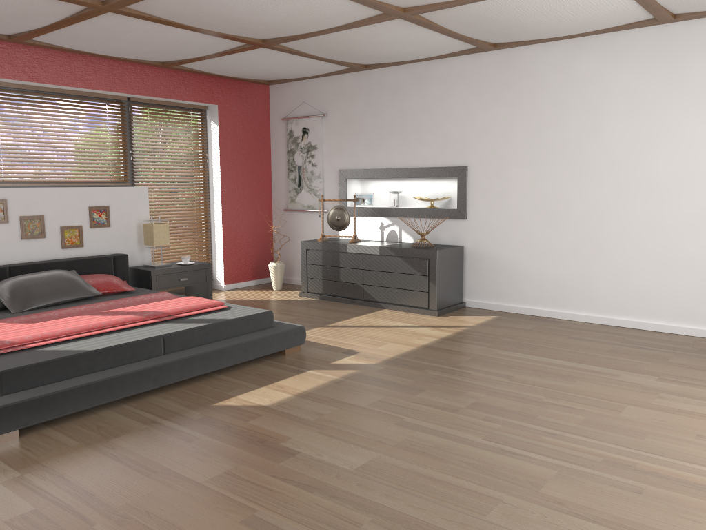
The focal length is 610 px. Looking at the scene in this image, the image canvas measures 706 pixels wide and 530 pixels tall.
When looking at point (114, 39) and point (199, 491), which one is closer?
point (199, 491)

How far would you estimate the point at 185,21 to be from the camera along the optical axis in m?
4.35

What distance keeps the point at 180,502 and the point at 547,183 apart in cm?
422

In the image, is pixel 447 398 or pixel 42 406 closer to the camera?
pixel 42 406

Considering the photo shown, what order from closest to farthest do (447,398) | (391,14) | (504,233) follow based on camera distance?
(447,398), (391,14), (504,233)

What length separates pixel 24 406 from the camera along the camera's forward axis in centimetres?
293

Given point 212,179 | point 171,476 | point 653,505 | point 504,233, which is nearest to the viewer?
point 653,505

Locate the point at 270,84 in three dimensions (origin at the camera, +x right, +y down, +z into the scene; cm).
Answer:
(-95, -209, 708)

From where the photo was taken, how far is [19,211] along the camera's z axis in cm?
518

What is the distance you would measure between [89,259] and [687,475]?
16.0 ft

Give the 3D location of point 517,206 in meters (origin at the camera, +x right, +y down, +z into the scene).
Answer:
(1.51, -0.53, 5.61)

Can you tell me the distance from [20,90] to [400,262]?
3.74 metres

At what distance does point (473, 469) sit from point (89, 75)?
5.01 metres

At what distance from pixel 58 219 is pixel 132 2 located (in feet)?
7.67

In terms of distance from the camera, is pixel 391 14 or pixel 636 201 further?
pixel 636 201

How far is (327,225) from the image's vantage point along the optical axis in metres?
7.07

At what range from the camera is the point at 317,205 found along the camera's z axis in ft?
23.3

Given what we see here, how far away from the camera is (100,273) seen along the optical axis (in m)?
5.59

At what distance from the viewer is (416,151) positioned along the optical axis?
245 inches

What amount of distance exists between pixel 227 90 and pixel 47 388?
462cm

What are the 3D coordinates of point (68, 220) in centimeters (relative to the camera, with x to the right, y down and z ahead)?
(-256, -40, 551)

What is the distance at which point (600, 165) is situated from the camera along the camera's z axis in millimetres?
5118

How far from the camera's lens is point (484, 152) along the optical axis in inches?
227
